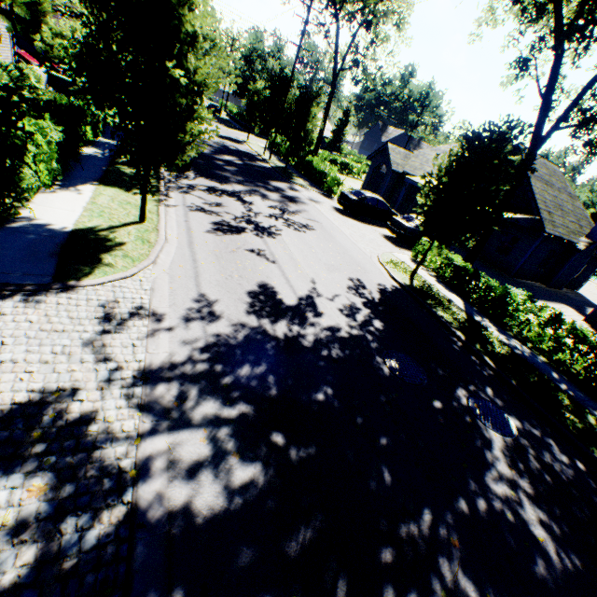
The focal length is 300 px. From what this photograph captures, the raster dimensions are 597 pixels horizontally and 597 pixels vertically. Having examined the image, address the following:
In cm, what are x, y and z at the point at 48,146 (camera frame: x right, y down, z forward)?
(-705, -428, 844)

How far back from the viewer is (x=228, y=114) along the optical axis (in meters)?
62.4

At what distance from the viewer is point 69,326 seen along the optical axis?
4.99 m

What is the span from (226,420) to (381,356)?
14.1 ft

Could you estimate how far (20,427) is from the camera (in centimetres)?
352

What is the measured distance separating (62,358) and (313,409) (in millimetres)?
4033

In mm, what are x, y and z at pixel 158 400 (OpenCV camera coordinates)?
(-2082, 1514, 4426)

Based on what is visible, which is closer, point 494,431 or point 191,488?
point 191,488

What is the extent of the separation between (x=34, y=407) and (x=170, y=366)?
1726mm

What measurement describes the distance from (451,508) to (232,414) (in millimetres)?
3648

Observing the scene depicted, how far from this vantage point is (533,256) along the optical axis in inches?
804

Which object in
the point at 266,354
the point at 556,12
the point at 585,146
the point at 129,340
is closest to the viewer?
the point at 129,340

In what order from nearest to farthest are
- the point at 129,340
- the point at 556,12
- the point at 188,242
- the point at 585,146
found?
the point at 129,340 → the point at 188,242 → the point at 556,12 → the point at 585,146

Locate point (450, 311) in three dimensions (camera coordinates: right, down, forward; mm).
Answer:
(5673, 471, 11172)

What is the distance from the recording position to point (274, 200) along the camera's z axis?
55.7 ft

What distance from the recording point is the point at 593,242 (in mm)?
20703

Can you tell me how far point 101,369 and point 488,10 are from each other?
1971cm

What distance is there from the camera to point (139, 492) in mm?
3424

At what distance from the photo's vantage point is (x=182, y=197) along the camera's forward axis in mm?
12297

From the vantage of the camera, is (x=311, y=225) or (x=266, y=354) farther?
(x=311, y=225)

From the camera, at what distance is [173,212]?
10680 millimetres

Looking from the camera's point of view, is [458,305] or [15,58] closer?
[458,305]

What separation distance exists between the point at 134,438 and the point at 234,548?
180cm
